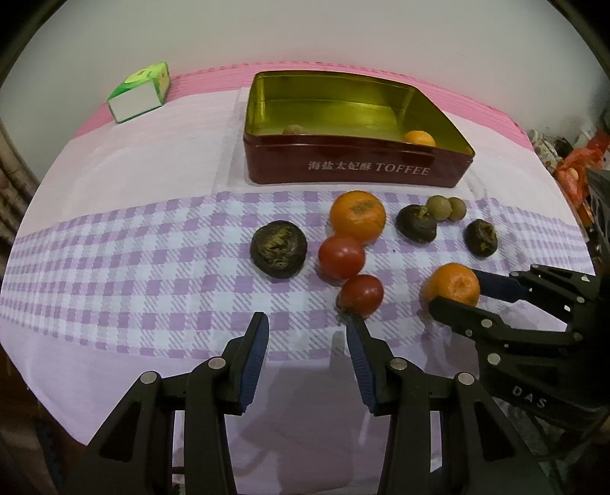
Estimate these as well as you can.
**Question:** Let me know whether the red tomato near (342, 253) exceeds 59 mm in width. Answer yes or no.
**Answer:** no

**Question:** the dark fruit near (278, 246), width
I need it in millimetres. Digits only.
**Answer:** 37

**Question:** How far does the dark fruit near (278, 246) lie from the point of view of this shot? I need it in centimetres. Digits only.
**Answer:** 14.6

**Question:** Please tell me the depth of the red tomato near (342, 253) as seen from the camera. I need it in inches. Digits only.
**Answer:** 5.7

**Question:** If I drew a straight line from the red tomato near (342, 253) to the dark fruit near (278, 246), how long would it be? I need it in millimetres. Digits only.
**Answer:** 40

